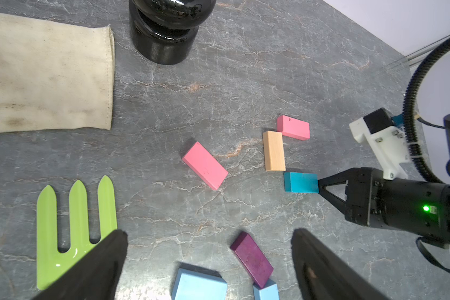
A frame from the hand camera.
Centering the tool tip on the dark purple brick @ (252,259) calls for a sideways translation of 6.2 cm to the right.
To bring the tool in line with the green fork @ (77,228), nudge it left.
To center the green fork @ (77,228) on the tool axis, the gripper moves 13.2 cm to the left and 7.5 cm down.
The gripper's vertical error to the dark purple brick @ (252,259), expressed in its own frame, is 15.2 cm down.
